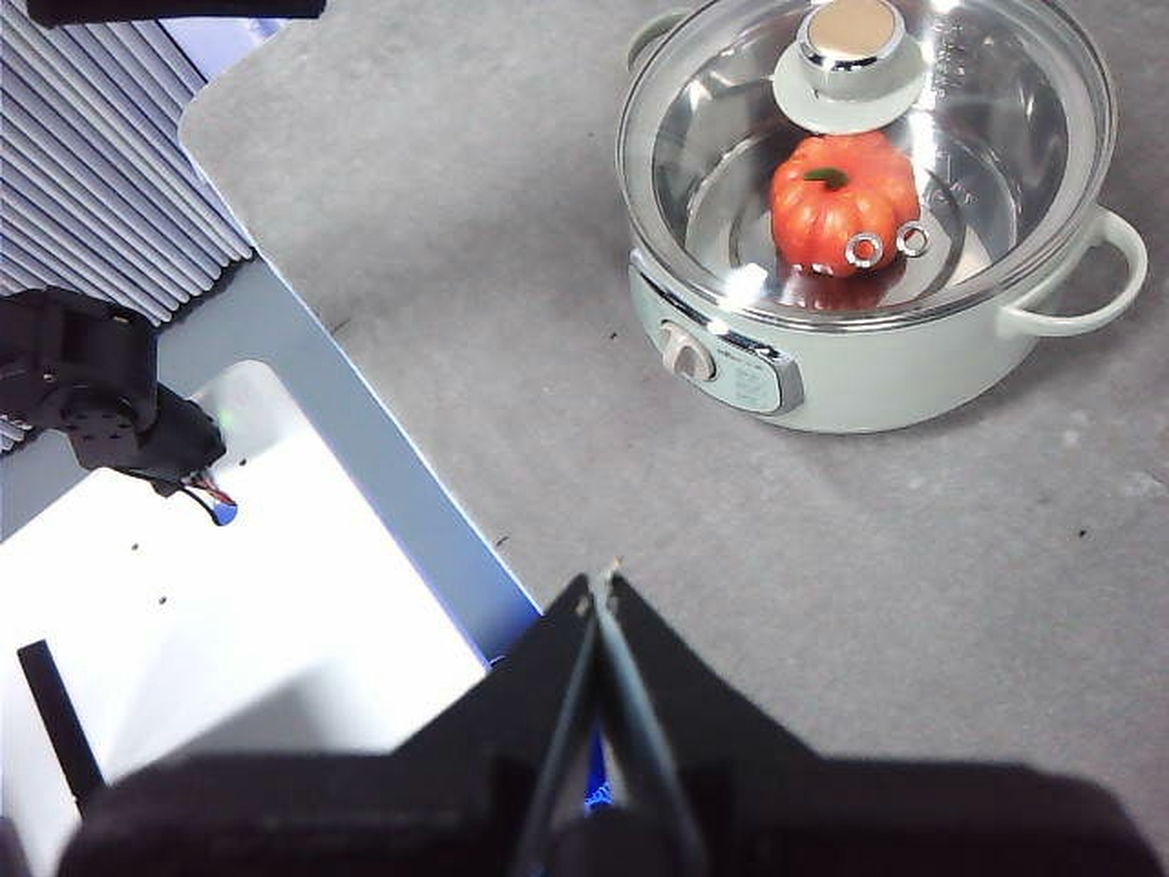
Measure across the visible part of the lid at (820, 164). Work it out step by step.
Actual span: about 23.4 cm
Edges: (620, 164), (1105, 164)
Apparent span = 1105 - 620 = 485 px
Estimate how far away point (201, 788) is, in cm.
5.4
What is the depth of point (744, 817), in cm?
5.5
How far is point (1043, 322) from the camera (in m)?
0.369
